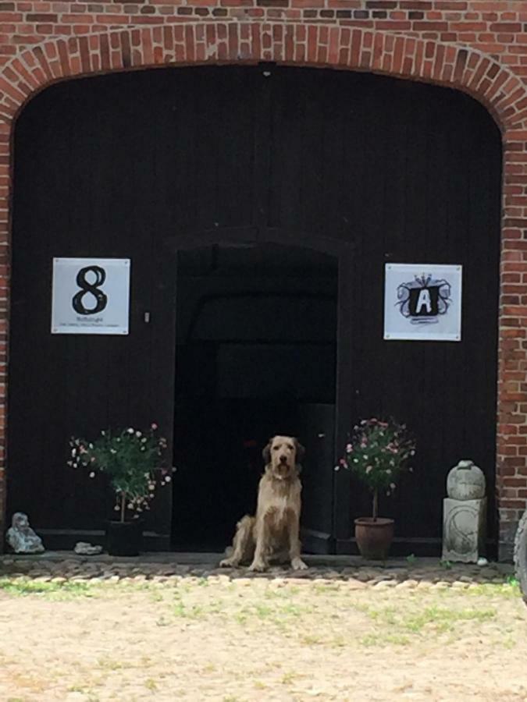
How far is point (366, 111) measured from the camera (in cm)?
1251

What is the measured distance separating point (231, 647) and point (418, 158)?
5387 mm

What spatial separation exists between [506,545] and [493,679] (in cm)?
466

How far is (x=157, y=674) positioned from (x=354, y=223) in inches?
228

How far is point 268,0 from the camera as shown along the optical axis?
1194 centimetres

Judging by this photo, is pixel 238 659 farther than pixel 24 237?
No

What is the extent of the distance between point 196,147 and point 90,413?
87.8 inches

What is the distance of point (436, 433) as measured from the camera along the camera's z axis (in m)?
12.4

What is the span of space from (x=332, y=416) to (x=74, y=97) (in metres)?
3.22

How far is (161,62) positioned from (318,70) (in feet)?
4.34

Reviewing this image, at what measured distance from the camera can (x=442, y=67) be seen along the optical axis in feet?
39.2

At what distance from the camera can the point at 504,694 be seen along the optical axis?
699cm

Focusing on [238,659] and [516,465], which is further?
[516,465]

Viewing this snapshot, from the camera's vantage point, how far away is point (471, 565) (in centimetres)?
1184

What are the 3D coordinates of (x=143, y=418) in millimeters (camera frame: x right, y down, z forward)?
(-931, 523, 12430)

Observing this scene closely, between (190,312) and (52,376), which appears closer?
(52,376)

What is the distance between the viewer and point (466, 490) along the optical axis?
12.0m

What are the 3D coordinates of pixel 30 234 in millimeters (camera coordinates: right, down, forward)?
(-1806, -903, 12422)

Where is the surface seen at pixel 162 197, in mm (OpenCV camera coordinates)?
(-783, -1192, 12477)

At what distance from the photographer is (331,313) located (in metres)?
15.1

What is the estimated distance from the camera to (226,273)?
15.1m

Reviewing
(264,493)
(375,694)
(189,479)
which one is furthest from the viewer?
(189,479)

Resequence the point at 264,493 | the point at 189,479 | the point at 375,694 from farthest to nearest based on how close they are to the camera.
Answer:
the point at 189,479 > the point at 264,493 > the point at 375,694
